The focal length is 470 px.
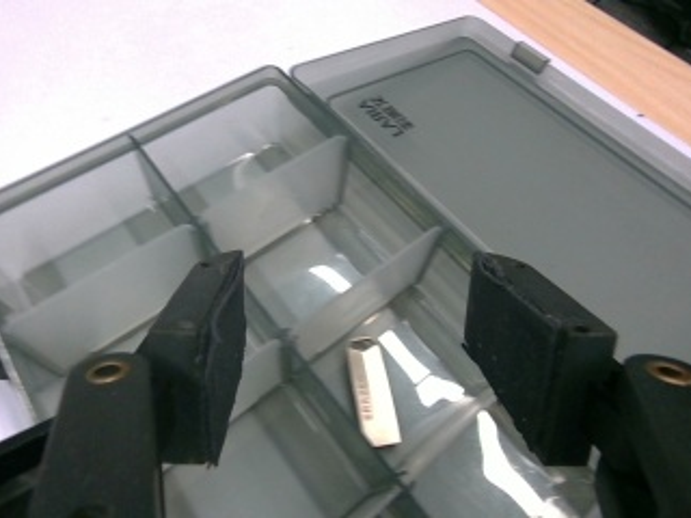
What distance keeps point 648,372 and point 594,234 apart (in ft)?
0.504

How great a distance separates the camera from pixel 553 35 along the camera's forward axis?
310 millimetres

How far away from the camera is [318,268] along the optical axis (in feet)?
0.621

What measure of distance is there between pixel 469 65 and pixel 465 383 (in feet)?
0.553

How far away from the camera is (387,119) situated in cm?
21.6

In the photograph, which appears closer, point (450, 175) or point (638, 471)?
point (638, 471)

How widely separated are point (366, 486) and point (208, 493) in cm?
5.0

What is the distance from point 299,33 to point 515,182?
14.6 centimetres

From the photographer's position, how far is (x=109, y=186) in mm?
172

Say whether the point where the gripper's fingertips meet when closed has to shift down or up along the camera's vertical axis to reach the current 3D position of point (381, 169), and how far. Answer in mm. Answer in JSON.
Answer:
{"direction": "up", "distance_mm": 38}

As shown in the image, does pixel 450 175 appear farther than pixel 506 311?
Yes

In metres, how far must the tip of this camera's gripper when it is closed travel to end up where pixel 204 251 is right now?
0.068

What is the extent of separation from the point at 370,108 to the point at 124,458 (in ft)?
0.634

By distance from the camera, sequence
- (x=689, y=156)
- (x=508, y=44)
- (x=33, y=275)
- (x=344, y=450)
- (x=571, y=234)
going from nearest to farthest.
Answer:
(x=344, y=450)
(x=33, y=275)
(x=571, y=234)
(x=689, y=156)
(x=508, y=44)

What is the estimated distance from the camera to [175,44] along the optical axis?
9.81 inches

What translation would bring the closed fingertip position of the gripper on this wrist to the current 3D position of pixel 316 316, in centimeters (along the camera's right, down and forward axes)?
(-1.0, 1.0, 2.4)

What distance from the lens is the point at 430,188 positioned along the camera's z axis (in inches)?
8.09

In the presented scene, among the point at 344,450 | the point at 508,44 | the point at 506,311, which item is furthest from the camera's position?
the point at 508,44

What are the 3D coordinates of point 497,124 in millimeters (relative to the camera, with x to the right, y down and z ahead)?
(74, -66, 234)

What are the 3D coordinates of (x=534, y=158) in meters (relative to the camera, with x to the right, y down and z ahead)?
(0.088, -0.047, 0.225)

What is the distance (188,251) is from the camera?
154 millimetres

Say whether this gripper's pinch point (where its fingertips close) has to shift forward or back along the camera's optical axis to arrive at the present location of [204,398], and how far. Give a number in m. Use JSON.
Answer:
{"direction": "back", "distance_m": 0.044}

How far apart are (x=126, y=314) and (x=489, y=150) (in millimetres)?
173

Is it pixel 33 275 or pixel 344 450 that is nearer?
pixel 344 450

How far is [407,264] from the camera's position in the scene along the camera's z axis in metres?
0.157

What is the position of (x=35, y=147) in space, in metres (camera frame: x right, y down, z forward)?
(-0.143, -0.051, 0.206)

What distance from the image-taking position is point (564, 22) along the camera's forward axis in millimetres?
319
